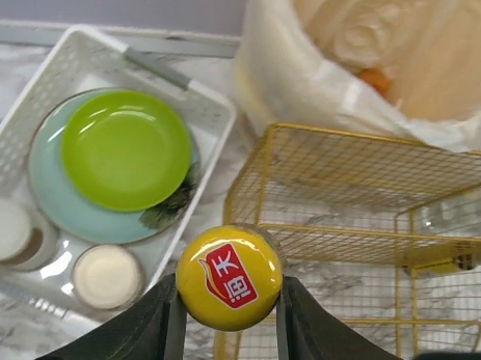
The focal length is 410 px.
Which side of the frame, left or right, holds the light blue plate @ (100, 225)?
(A) right
(B) left
(B) left
Suppose the light blue plate @ (100, 225) moved straight down the image without any sideways drift. Would it end up in the right half of the frame?
(A) no
(B) yes
(A) no
Is a left pan the correct fix for the green plate @ (126, 140) being off-centre?
(A) no
(B) yes
(B) yes
